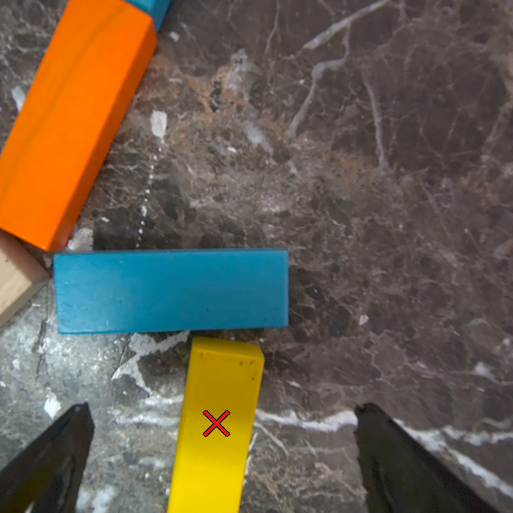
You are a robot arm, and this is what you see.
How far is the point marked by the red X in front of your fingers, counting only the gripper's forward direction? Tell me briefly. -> 14 mm along the approach axis.
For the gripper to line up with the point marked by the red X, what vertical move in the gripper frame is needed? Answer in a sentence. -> Nudge it 20 mm down.
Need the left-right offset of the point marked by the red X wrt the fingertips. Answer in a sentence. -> My estimate is 3 mm left.
